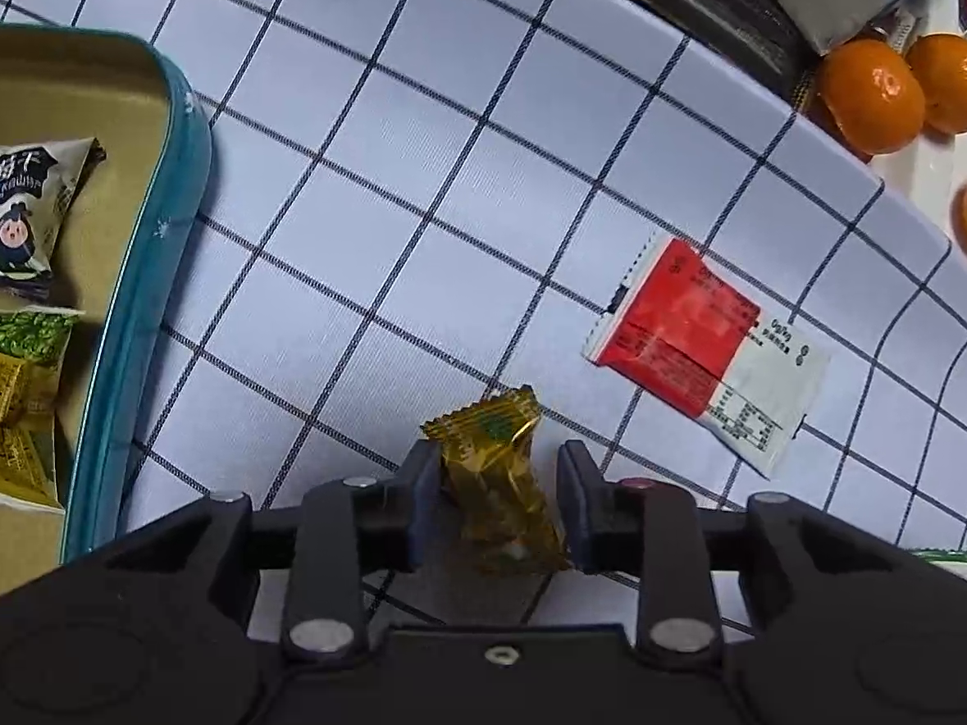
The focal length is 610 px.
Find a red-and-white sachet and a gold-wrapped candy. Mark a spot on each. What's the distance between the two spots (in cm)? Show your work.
Red-and-white sachet: pixel (704, 344), depth ~ 17.7 cm
Gold-wrapped candy: pixel (499, 484), depth ~ 14.6 cm
Offset across the image ~ 6.9 cm
Depth offset = 17.7 - 14.6 = 3.1 cm
Straight-line distance = sqrt(offset across the image**2 + depth offset**2) = sqrt(6.9**2 + 3.1**2) = 7.6 cm
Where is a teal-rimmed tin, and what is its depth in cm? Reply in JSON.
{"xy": [163, 238], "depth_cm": 14.6}
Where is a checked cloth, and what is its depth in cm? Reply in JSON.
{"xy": [417, 107], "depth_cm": 18.5}
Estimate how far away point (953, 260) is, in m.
0.181
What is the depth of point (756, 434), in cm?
17.9
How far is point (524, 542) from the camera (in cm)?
14.7
